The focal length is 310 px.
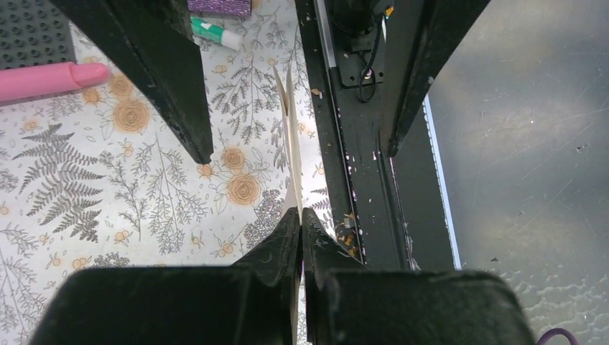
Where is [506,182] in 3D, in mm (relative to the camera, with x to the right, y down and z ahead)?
(281, 9, 428)

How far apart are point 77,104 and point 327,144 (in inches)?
12.82

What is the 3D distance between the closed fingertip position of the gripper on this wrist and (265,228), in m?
0.26

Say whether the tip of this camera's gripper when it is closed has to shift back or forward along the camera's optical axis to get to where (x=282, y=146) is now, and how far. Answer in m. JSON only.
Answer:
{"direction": "forward", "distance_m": 0.258}

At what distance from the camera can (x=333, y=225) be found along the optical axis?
40.7cm

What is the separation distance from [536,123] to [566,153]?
6.0 centimetres

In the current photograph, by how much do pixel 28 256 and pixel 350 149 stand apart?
16.62 inches

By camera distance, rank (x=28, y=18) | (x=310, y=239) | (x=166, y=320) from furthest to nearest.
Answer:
(x=28, y=18)
(x=310, y=239)
(x=166, y=320)

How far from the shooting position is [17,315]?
0.37 m

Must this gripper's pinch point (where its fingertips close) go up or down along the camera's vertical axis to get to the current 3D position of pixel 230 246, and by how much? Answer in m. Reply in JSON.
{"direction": "down", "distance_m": 0.071}

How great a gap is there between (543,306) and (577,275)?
0.07 metres

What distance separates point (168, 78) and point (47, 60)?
15.61 inches

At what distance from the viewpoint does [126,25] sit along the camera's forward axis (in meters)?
0.09

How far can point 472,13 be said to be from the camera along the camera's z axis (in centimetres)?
8.2

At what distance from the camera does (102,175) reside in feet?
1.27

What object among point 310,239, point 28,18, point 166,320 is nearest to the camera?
point 166,320

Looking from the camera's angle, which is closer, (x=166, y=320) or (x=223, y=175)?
(x=166, y=320)

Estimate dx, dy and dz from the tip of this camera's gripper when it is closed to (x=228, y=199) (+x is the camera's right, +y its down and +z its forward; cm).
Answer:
(-9.8, 1.2, 24.8)

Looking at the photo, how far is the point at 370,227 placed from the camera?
410 millimetres

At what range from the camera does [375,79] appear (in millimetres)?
412

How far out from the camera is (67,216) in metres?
0.38

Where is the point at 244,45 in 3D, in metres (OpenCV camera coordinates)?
(-0.082, -0.174, 0.411)

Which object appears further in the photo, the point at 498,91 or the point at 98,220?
the point at 498,91

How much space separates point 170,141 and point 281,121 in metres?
0.14

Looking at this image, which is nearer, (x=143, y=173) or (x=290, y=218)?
(x=290, y=218)

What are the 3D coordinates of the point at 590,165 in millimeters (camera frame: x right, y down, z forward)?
(410, -15, 440)

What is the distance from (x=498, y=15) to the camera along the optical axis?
1.451ft
